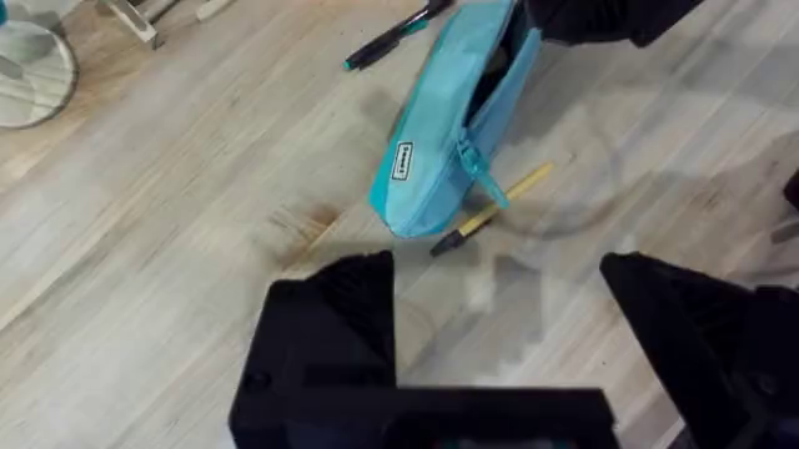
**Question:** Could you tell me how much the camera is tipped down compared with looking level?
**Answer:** About 82°.

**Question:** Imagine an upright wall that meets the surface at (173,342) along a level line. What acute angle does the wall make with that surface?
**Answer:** About 90°.

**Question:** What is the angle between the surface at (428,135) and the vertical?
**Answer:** About 32°.

